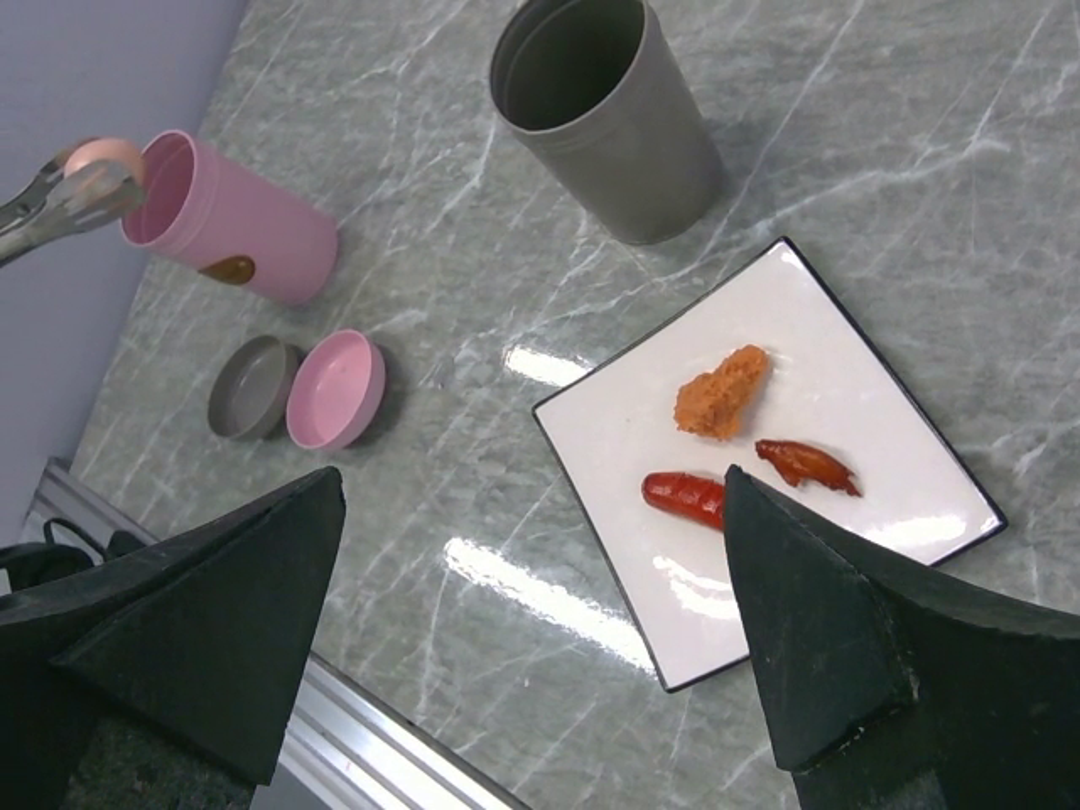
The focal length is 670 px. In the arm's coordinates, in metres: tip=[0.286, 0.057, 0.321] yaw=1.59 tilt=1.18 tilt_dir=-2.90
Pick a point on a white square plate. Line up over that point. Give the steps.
White square plate: at (834, 397)
Where the gripper would land: (781, 539)
Error right in the picture ≈ 0.041 m
Error up in the picture ≈ 0.084 m
Picture right, in the arm's axes = (cos(yaw), sin(yaw)) = (cos(1.59), sin(1.59)) = (-0.019, 1.000)
Picture up, in the arm's axes = (-sin(yaw), cos(yaw)) = (-1.000, -0.019)
Move = error right × picture right + error up × picture up = 0.041 × (-0.019, 1.000) + 0.084 × (-1.000, -0.019) = (-0.085, 0.039) m
Goal = tip + move = (0.286, 0.057) + (-0.085, 0.039) = (0.201, 0.096) m
Length of the move = √((-0.085)² + 0.039²) = 0.094 m
Lined up already (within 0.02 m)? 0.094 ≥ 0.02, so no
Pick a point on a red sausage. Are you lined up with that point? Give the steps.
Red sausage: at (680, 493)
Where the gripper would land: (781, 539)
Error right in the picture ≈ -0.052 m
Error up in the picture ≈ 0.028 m
Picture right, in the arm's axes = (cos(yaw), sin(yaw)) = (cos(1.59), sin(1.59)) = (-0.019, 1.000)
Picture up, in the arm's axes = (-sin(yaw), cos(yaw)) = (-1.000, -0.019)
Move = error right × picture right + error up × picture up = -0.052 × (-0.019, 1.000) + 0.028 × (-1.000, -0.019) = (-0.027, -0.053) m
Goal = tip + move = (0.286, 0.057) + (-0.027, -0.053) = (0.259, 0.004) m
Length of the move = √((-0.027)² + (-0.053)²) = 0.059 m
Lined up (within 0.02 m)? 0.059 ≥ 0.02, so no
